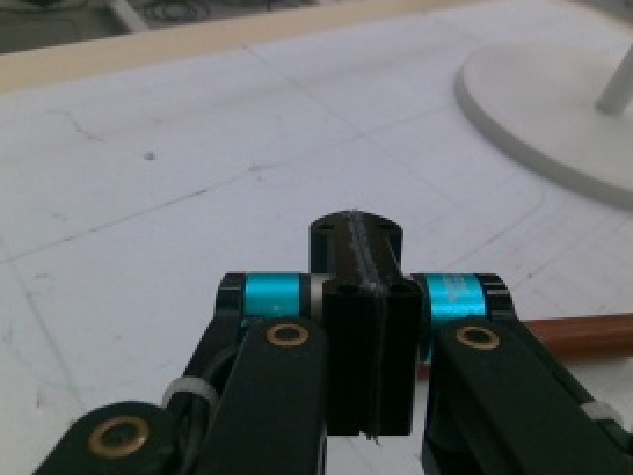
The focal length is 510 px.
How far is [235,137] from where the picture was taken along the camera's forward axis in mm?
285

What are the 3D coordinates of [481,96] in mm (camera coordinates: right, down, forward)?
(111, -96, 342)

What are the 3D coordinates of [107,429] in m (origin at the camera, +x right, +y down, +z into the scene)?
(-0.023, 0.021, 0.055)

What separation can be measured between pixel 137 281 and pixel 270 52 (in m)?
0.23

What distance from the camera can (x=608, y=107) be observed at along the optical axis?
1.151ft

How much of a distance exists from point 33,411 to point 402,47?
1.199 feet

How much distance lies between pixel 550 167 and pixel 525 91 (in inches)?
3.39

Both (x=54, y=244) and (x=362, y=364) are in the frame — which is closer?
(x=362, y=364)

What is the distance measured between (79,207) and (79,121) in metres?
0.07

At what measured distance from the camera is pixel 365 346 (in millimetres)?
77

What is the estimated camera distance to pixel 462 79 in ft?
1.18

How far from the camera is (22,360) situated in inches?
6.74

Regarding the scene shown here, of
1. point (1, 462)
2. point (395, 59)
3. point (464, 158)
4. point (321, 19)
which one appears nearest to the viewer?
point (1, 462)

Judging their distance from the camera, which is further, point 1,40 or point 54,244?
point 1,40

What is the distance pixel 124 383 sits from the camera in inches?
6.74

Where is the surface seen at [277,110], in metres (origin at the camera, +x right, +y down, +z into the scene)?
(-0.025, -0.079, 0.312)

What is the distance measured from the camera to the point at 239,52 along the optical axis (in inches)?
14.31

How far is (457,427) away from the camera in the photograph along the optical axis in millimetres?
70

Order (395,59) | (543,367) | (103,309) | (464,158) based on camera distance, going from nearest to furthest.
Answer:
(543,367) < (103,309) < (464,158) < (395,59)

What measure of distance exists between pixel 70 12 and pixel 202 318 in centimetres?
209.0

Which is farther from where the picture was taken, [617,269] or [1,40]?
[1,40]

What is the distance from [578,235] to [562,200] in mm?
29

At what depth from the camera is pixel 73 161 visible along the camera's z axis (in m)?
0.25
